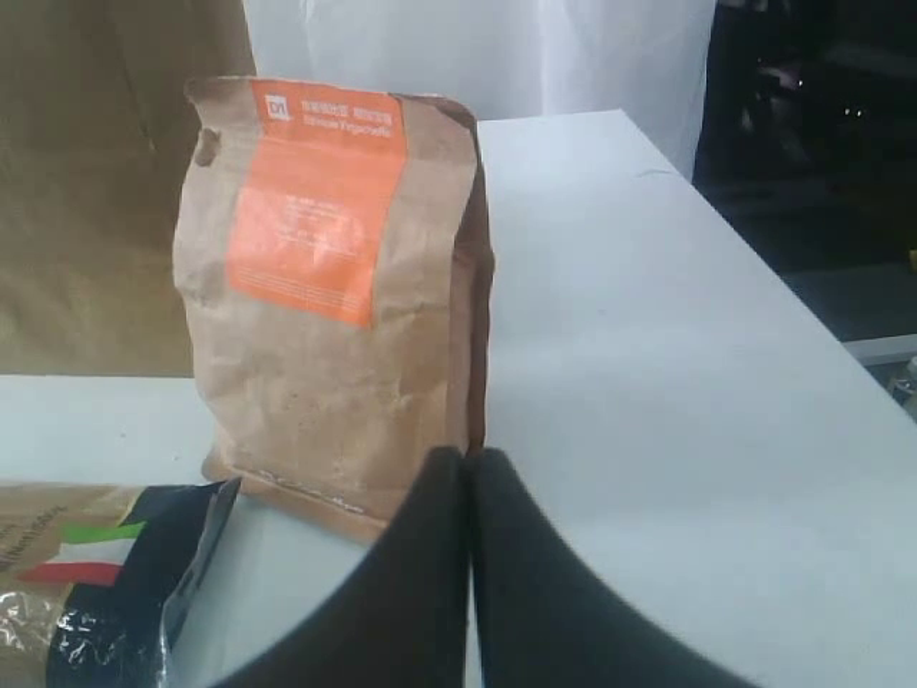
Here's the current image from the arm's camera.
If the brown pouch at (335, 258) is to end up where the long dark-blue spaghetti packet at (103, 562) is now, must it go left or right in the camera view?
left
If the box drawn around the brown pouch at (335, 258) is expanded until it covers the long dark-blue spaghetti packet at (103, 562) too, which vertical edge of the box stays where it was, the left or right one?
right
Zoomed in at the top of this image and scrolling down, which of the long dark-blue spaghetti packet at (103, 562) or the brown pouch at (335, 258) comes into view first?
the brown pouch
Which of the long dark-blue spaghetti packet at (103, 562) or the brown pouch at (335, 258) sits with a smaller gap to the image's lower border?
the long dark-blue spaghetti packet
